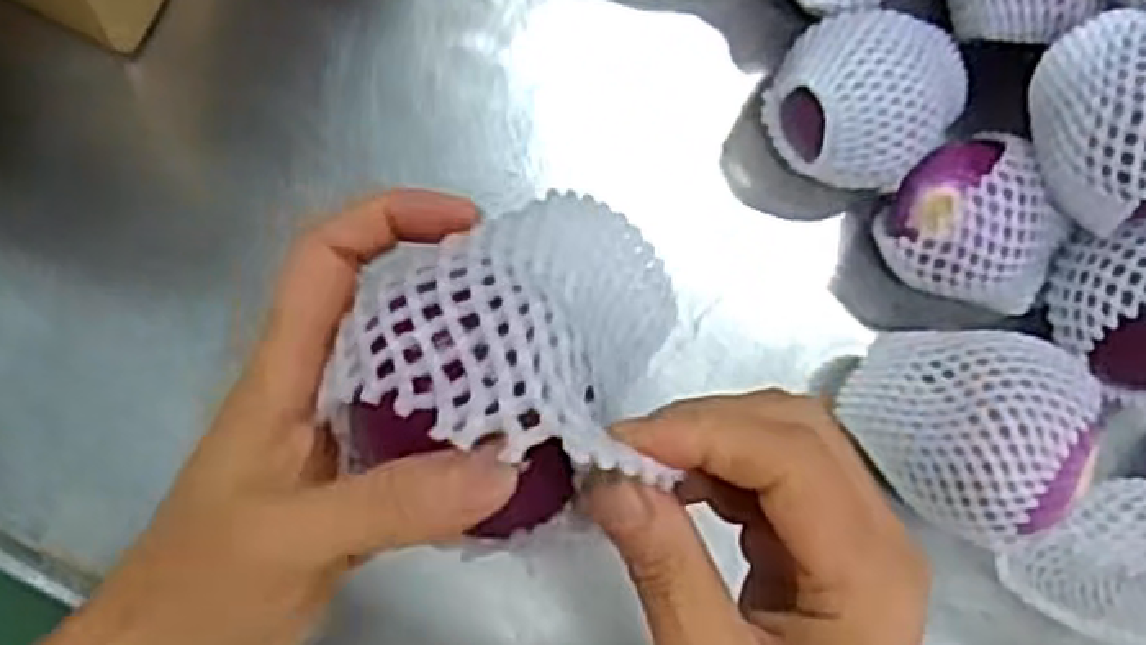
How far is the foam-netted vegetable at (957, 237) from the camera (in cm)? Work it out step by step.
Edge pixels: (870, 227), (1068, 227)
True span ≈ 8.9 cm
Span in pixels = 1068 - 870 = 198 px
Focal length ≈ 1220 px
Depth = focal length * true span / span in pixels = 1220 * 8.9 / 198 = 54.8 cm
